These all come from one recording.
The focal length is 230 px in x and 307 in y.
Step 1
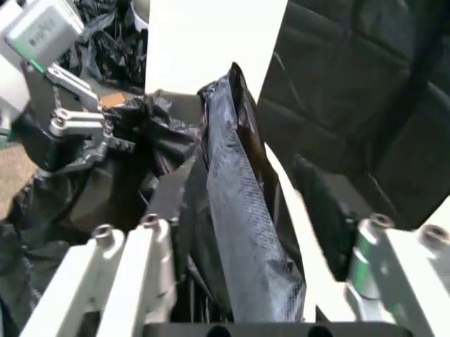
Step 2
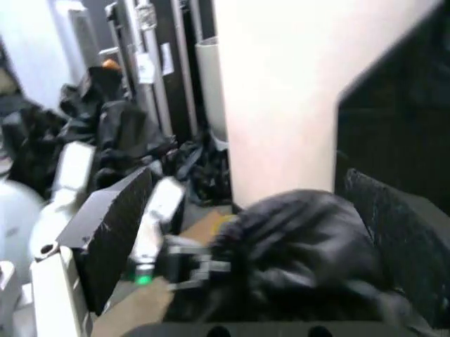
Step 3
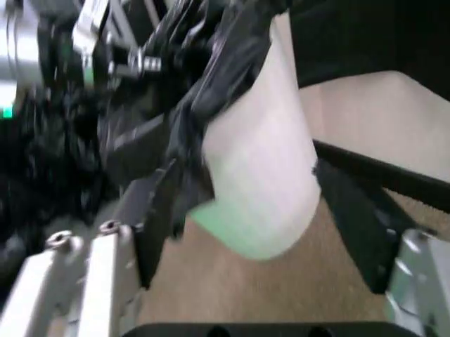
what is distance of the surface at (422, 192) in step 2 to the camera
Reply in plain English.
The depth is 38.3 cm.
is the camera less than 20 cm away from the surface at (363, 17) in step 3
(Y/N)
N.
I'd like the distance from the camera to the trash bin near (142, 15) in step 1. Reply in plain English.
100.4 cm.
